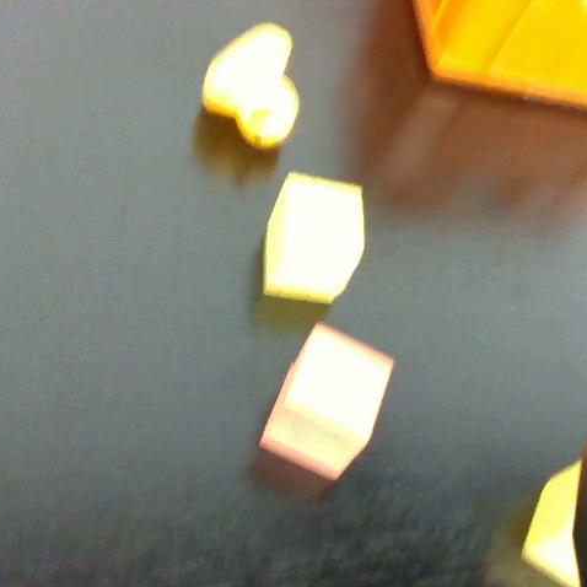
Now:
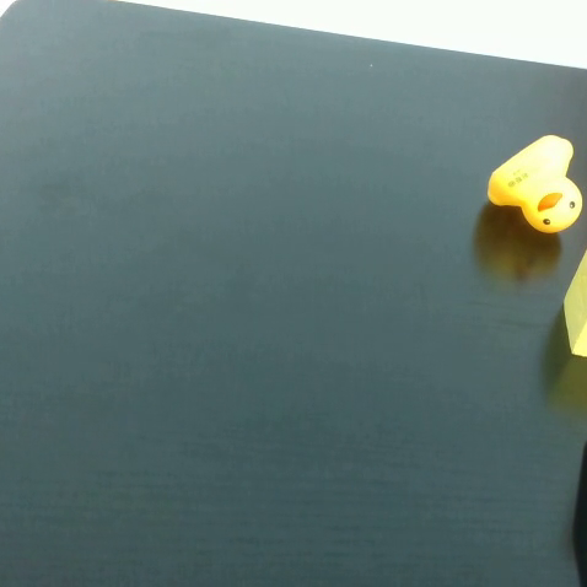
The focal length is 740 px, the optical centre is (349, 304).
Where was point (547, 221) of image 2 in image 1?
[258, 137]
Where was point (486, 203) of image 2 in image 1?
[202, 106]
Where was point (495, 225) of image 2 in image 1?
[212, 129]
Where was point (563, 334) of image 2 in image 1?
[261, 268]
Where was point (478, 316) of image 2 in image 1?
[180, 248]
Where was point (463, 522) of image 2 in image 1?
[140, 478]
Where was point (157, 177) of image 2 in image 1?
out of view
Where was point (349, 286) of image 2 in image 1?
[40, 222]
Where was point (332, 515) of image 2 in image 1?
[7, 491]
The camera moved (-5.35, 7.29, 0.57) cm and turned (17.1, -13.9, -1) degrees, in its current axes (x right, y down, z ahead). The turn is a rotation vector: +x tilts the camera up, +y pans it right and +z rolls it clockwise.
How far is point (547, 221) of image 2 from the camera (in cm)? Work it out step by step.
In image 1: (258, 137)
Lens distortion: small
Corrected for the turn = (258, 137) rotated by (-17.1, 13.9, 1) degrees = (441, 362)
Disparity in y = 362 - 221 = 141 px
Pixels from centre = 362 - 304 = 58 px
Depth = (focal length * move down - pixels from centre * move ahead) / disparity = (740 * 7.29 - 58 * 0.57) / 141 = (5394.6 - 33.06) / 141 = 5361.54 / 141 = 38.0 cm
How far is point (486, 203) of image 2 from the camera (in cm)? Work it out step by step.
In image 1: (202, 106)
Lens distortion: small
Corrected for the turn = (202, 106) rotated by (-17.1, 13.9, 1) degrees = (388, 333)
Disparity in y = 333 - 203 = 130 px
Pixels from centre = 333 - 304 = 29 px
Depth = (focal length * move down - pixels from centre * move ahead) / disparity = (740 * 7.29 - 29 * 0.57) / 130 = (5394.6 - 16.53) / 130 = 5378.07 / 130 = 41.4 cm
